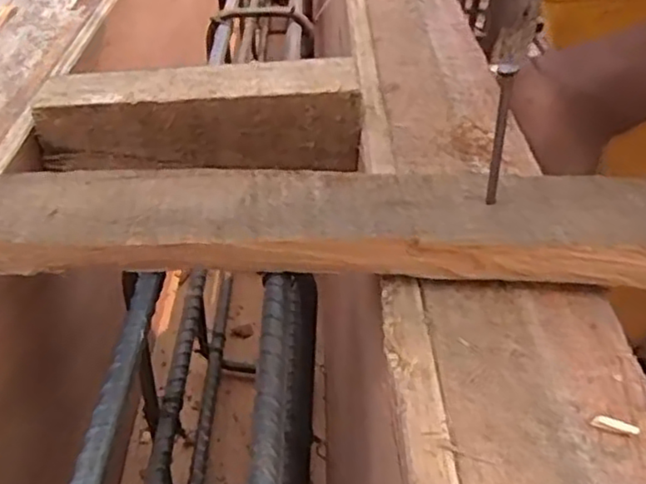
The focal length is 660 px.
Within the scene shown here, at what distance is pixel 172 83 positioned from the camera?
300 millimetres

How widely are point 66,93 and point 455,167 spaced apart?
177mm

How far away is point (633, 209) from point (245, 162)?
15.6 cm

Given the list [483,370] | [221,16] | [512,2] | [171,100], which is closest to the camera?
[483,370]

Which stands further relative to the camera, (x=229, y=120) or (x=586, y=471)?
(x=229, y=120)

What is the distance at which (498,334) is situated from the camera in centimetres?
21.2

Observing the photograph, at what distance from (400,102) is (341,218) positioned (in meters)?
0.127

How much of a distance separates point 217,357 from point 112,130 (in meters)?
0.276

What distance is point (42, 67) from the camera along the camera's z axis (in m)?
0.342

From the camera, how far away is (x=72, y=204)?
0.716ft

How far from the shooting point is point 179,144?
0.301 meters

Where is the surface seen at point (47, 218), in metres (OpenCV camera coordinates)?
(-0.093, -0.008, 0.211)

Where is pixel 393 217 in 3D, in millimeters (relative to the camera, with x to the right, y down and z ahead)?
(21, -8, 217)

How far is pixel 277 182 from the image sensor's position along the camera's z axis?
22.9 centimetres

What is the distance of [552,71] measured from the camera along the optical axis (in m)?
0.318

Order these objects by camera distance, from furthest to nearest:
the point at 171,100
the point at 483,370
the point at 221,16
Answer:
the point at 221,16 → the point at 171,100 → the point at 483,370

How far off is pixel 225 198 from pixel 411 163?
9.3 centimetres

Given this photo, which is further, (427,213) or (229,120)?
(229,120)

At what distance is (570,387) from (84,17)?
1.141ft

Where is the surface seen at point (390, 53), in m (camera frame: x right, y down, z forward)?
(0.034, -0.102, 0.368)

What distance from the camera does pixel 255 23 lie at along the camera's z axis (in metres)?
0.522

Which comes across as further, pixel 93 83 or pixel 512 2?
pixel 512 2

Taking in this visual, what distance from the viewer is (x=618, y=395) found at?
0.652 feet
